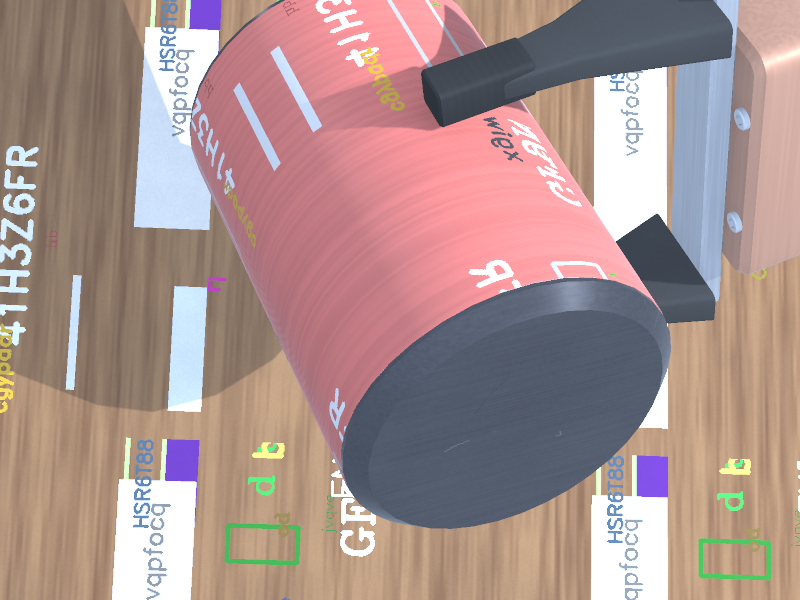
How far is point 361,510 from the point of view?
29.32 inches

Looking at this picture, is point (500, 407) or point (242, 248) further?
point (242, 248)

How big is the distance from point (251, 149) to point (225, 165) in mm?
12

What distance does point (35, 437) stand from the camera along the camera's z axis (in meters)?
0.743

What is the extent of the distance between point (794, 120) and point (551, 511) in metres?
0.377

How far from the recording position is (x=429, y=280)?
350 millimetres

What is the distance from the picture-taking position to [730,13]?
14.84 inches

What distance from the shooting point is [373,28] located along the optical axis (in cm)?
39.6

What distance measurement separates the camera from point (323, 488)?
746 mm

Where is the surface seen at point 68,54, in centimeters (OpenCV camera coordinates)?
(-14.3, -10.6, 77.6)

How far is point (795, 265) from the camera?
77.6cm

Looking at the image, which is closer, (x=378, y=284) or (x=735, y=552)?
(x=378, y=284)

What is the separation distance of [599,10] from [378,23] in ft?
0.165

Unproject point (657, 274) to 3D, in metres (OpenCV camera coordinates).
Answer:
(0.063, -0.006, 0.442)

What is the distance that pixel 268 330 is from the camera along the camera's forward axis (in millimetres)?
757

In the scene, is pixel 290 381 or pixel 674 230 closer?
pixel 674 230

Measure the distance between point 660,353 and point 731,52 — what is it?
6.4 cm
